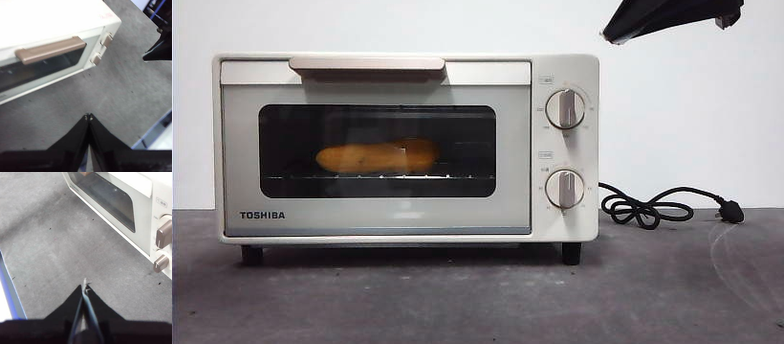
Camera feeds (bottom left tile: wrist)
Let me know the depth of point column 4, row 223. [centimetres] -> 51.1 centimetres
The oven at pixel column 138, row 218 and point column 164, row 303: which is further from the camera? -> point column 164, row 303
What distance separates the oven at pixel column 138, row 218 from point column 164, row 303? [centimetres] -> 15.7 centimetres
What's the camera's distance to point column 60, row 229? [centimetres] -> 43.0 centimetres
Please tell me the depth of point column 29, row 313 as seen from the camera. [centimetres] -> 35.0 centimetres
When you look at this picture and think about how far things are from the camera, which would you say is nearer, point column 17, row 229 or point column 138, row 232? -> point column 138, row 232
What's the camera depth reading for point column 31, row 305? [centimetres] -> 35.7 centimetres
distance point column 31, row 305 and point column 17, row 229
[centimetres] -> 24.0 centimetres
